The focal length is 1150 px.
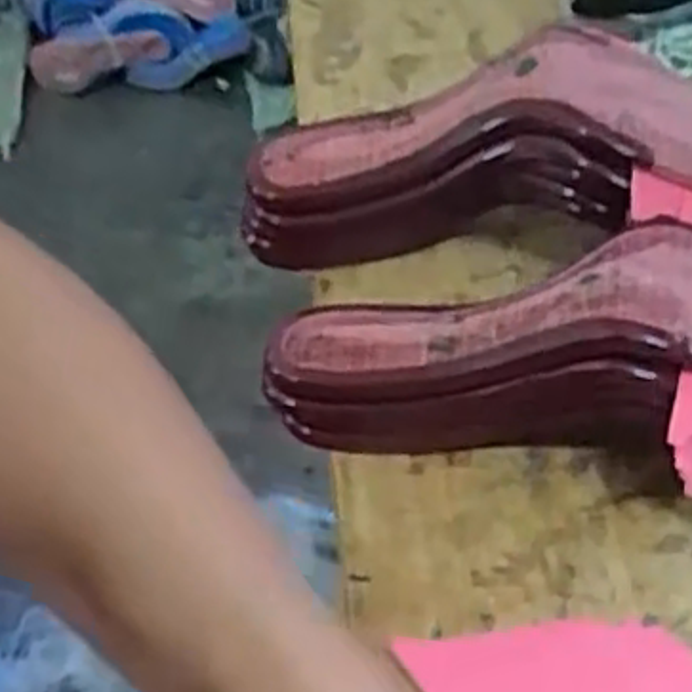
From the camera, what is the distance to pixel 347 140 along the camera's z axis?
0.548m

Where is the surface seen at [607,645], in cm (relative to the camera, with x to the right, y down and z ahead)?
(9.7, 11.1, 41.4)

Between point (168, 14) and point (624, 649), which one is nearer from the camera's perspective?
point (624, 649)

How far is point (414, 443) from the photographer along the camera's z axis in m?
0.483

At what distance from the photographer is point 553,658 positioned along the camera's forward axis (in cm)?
41.0

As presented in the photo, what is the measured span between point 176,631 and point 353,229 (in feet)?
1.070

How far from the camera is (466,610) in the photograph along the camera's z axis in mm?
432

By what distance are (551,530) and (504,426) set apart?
0.161 feet

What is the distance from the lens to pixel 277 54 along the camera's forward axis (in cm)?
179.8

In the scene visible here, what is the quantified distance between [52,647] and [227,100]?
982 mm

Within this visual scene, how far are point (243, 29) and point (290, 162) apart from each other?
134.2cm

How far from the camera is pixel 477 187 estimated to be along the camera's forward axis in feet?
1.779

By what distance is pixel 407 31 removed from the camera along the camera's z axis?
70.6 cm

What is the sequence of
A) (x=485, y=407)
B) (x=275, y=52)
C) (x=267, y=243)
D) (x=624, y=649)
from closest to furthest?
(x=624, y=649), (x=485, y=407), (x=267, y=243), (x=275, y=52)

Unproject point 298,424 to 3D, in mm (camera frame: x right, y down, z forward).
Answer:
(-20, 33, 485)

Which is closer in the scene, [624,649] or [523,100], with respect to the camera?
[624,649]

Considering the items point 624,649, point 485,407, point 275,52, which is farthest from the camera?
point 275,52

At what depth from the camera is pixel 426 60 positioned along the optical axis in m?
0.683

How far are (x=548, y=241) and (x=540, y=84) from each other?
8.8 cm

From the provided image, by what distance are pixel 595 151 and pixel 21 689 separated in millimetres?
873

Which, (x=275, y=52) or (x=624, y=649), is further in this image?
(x=275, y=52)

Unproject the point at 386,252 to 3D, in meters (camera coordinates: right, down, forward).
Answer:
(0.020, -0.045, 0.567)

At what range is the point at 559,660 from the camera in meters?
0.409
